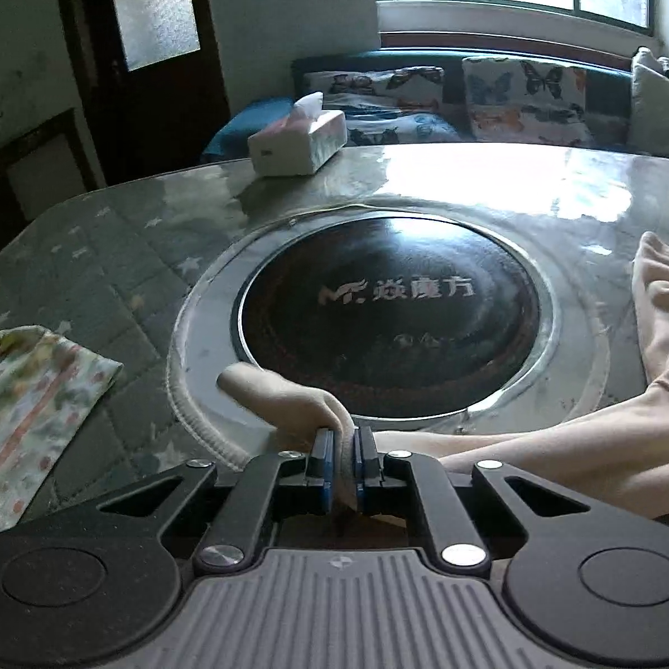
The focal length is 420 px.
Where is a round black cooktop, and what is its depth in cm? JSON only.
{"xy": [400, 314], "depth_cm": 27.8}
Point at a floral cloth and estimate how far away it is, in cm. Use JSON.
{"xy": [22, 388], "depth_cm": 24.1}
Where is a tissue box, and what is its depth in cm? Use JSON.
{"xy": [283, 148], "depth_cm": 45.5}
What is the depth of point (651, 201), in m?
0.39
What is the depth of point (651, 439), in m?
0.15
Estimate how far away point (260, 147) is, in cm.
46.2
